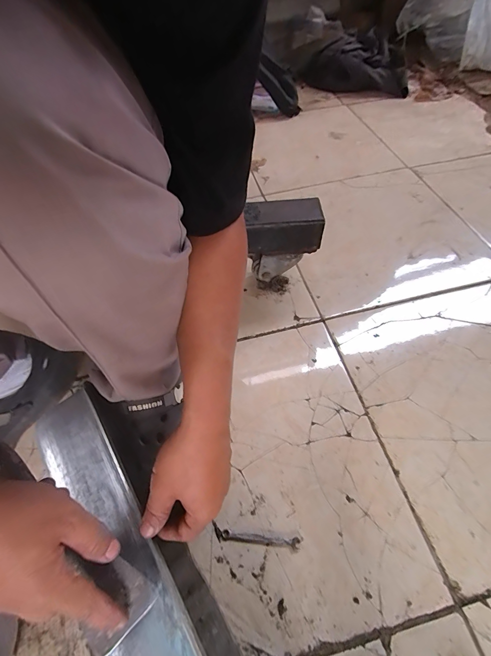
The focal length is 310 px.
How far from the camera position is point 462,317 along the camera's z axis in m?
0.552

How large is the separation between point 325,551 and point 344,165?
87.5cm

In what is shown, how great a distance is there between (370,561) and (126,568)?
0.281 meters

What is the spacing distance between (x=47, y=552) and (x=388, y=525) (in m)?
0.375

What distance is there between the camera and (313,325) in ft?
1.857

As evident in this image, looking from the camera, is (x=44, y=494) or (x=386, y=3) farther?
(x=386, y=3)

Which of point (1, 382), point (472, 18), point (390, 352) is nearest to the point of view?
point (1, 382)

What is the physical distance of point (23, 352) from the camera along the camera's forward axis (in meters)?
0.446

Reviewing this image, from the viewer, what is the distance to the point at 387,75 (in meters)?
1.064

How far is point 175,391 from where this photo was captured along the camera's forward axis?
1.372 feet

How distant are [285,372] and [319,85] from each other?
3.813 ft

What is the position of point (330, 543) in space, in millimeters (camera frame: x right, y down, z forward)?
(105, 266, 385)

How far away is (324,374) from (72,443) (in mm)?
365

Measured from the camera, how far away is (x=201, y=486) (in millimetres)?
274

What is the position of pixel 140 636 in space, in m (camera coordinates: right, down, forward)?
(-0.090, 0.262, 0.264)

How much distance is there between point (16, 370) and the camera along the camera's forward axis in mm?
434

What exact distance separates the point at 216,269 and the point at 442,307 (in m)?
0.483

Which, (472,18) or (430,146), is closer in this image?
(430,146)

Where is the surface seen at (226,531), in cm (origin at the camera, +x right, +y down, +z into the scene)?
(-2.4, 25.9, 39.5)

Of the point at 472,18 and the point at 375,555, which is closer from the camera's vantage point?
the point at 375,555

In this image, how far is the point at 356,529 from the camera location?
391mm

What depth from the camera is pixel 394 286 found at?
60.2 cm

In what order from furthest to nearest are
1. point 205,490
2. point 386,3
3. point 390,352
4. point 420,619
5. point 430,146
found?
point 386,3, point 430,146, point 390,352, point 420,619, point 205,490
